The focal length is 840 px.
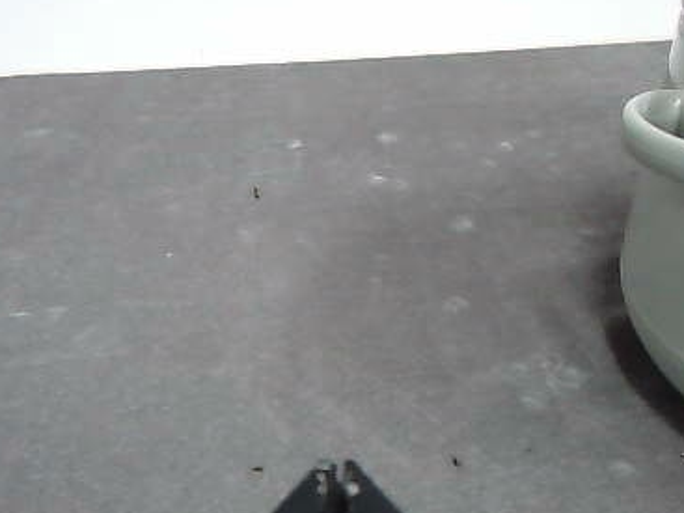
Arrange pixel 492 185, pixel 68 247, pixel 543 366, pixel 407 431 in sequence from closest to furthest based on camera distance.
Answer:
pixel 407 431, pixel 543 366, pixel 68 247, pixel 492 185

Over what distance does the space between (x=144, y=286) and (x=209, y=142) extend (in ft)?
0.66

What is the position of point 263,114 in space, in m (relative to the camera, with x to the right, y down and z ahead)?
(-0.059, -0.107, 0.650)

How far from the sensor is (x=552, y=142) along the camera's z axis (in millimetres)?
576

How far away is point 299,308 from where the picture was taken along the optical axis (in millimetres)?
401

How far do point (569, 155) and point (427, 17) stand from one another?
0.911 feet

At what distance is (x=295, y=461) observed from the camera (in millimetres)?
307

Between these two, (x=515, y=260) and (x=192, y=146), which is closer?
(x=515, y=260)

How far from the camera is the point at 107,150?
1.943 feet

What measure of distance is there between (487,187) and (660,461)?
0.25m

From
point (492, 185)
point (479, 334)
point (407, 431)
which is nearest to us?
point (407, 431)

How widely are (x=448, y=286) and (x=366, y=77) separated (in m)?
0.35

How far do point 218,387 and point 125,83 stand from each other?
1.489 feet

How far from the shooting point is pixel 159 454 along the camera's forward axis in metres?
0.31

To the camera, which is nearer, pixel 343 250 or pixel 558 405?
pixel 558 405

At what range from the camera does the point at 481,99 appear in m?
0.66

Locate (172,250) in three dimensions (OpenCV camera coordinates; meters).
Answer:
(-0.092, -0.003, 0.457)

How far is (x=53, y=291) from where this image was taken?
1.382 feet

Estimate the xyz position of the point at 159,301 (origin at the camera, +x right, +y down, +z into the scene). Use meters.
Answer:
(-0.089, 0.022, 0.410)

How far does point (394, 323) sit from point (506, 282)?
6.7 cm

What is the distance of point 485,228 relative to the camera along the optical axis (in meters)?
0.47

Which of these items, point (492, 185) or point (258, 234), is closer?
point (258, 234)

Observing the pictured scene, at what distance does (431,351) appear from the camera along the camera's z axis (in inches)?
14.45
